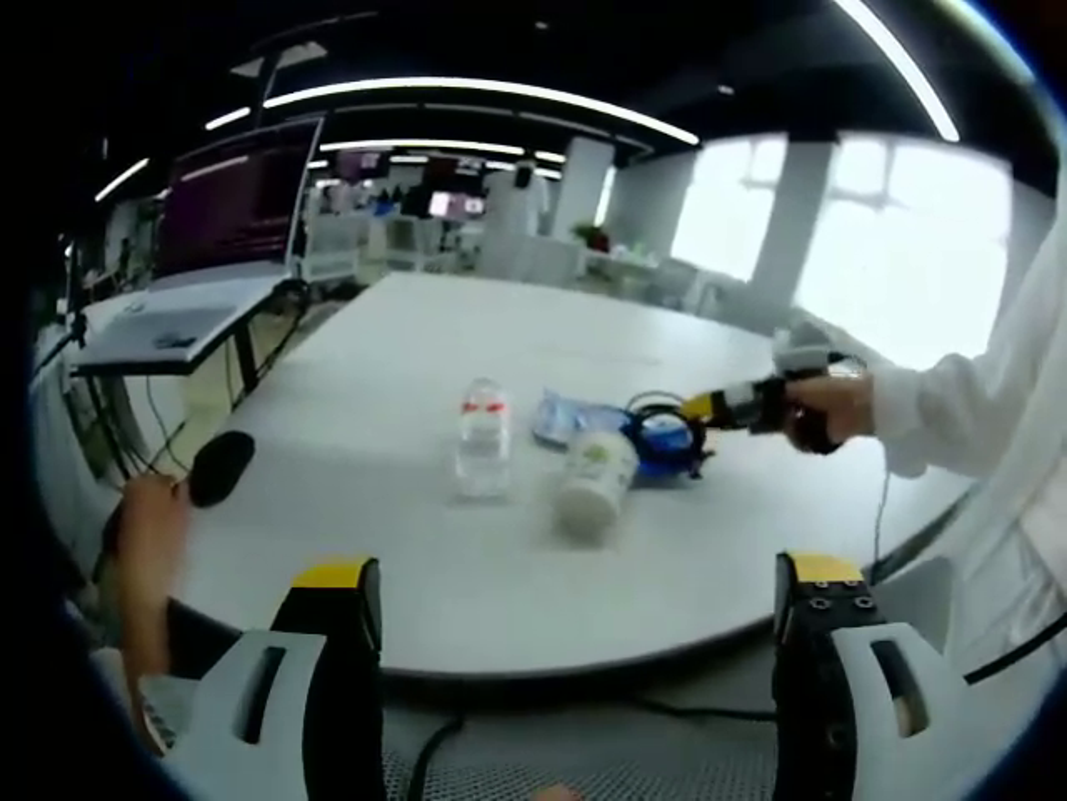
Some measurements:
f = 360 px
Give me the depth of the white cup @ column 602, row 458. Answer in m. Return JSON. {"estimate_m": 0.318}
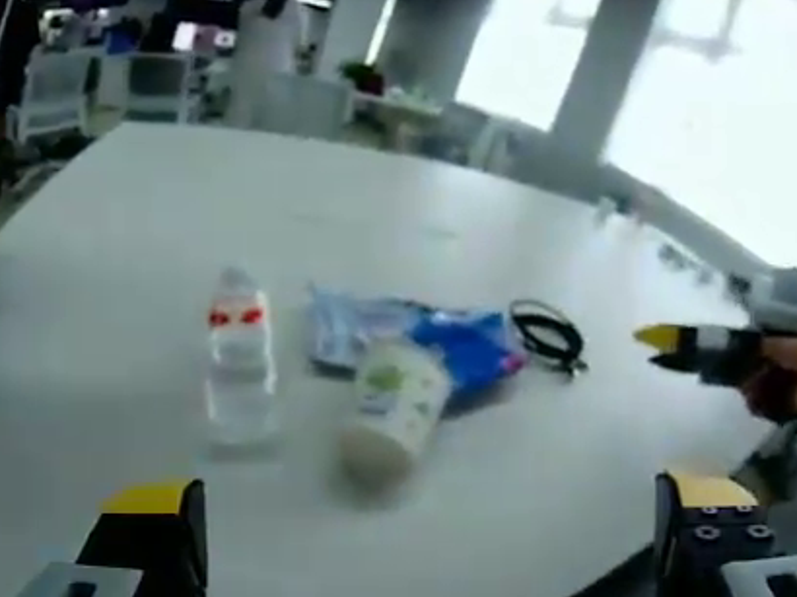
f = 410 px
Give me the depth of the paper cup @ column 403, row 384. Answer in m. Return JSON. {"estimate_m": 0.270}
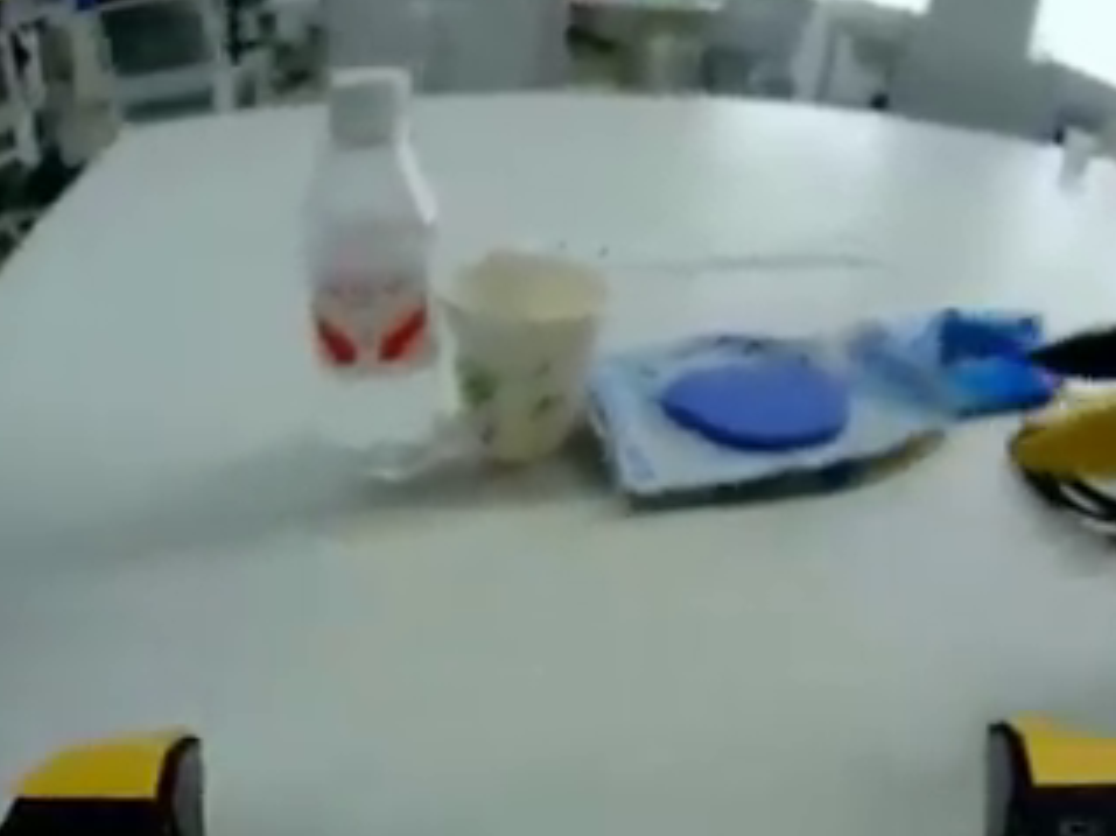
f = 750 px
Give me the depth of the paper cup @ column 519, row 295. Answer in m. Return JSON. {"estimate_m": 0.333}
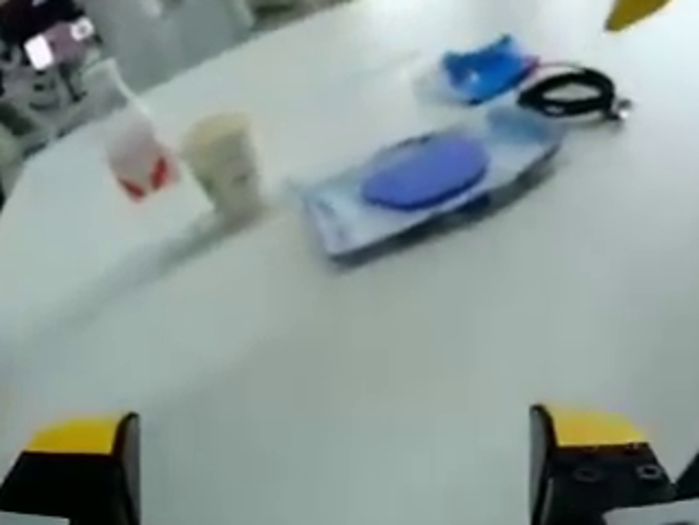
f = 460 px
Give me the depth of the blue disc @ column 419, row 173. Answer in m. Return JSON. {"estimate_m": 0.362}
